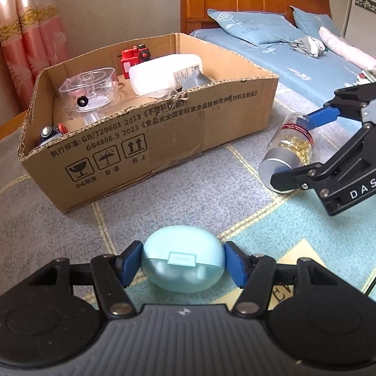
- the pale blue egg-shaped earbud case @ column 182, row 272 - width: 5 cm
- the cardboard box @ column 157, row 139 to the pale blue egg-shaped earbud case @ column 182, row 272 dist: 11 cm
